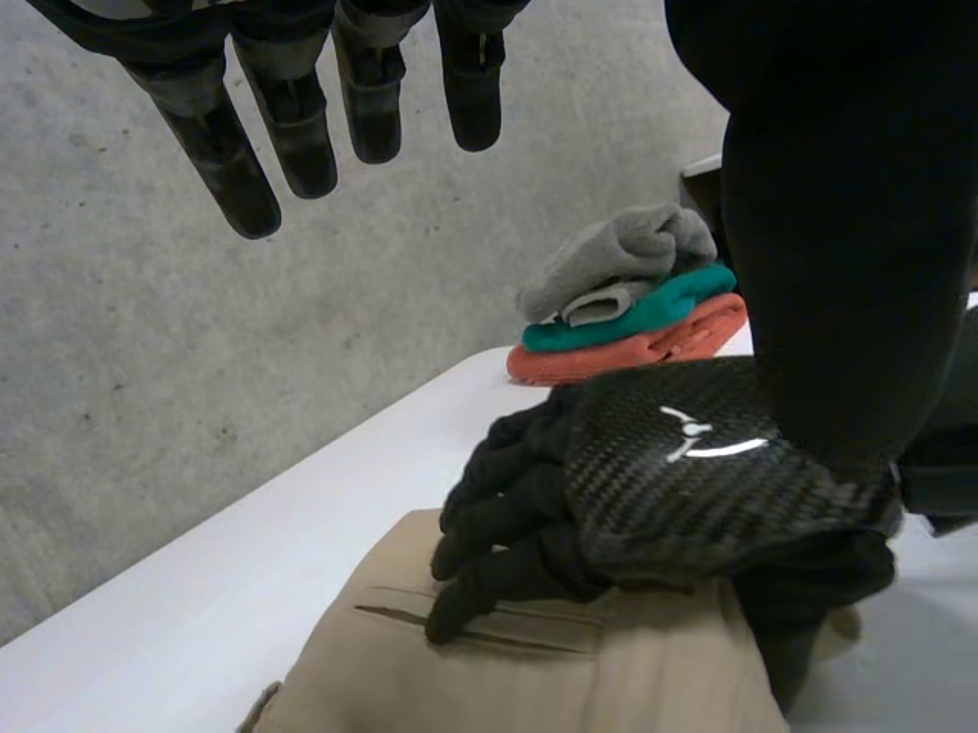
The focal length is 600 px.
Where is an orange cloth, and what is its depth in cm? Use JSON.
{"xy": [697, 336], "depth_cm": 61.8}
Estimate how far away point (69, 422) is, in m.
0.563
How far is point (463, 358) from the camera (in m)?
0.971
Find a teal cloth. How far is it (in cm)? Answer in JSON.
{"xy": [670, 304], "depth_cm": 58.1}
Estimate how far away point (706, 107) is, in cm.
183.4
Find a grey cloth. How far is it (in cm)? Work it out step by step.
Location: (647, 243)
Edges: (525, 285), (705, 225)
Size in pixels = sqrt((705 - 525)**2 + (285 - 225)**2) = 190 px
True size ~ 19.6 cm
Distance = focal length * true size / size in pixels = 600 * 19.6 / 190 = 61.9 cm
